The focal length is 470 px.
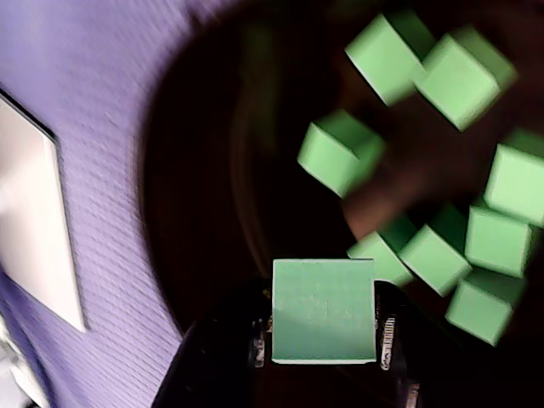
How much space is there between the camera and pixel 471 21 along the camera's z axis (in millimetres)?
127
